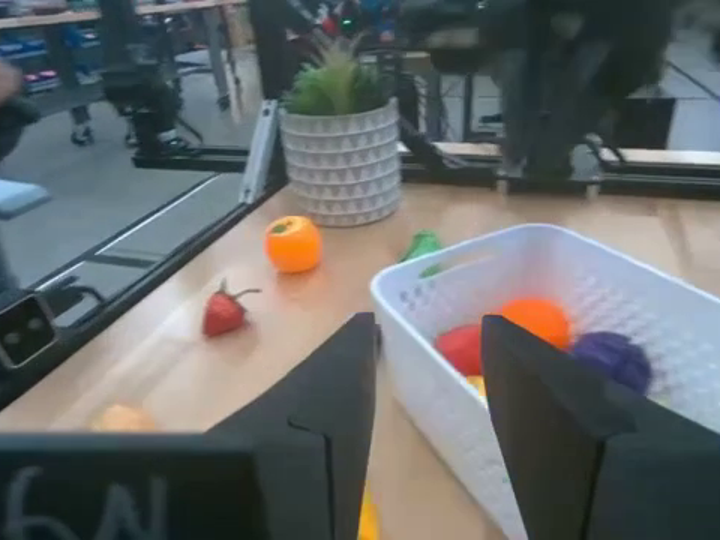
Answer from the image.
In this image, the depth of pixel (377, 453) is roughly 286 mm.
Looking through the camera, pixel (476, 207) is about 584 mm away.
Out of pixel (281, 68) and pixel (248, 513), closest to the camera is pixel (248, 513).
